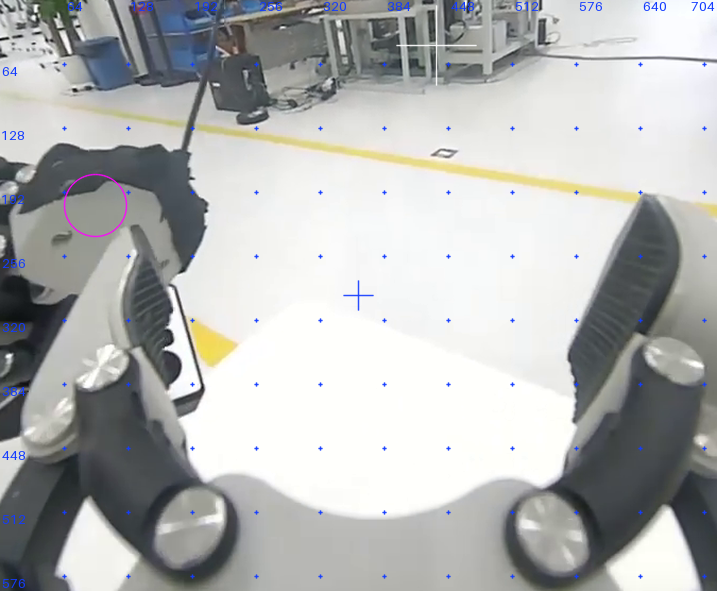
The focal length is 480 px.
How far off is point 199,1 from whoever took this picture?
about 432 cm
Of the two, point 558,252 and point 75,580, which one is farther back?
point 558,252
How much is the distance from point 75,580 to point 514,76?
about 394 cm
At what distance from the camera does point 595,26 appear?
about 420 cm
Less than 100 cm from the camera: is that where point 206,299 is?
nope
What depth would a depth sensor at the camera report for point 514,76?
about 349 cm
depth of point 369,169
about 254 cm
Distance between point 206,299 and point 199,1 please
about 403 cm
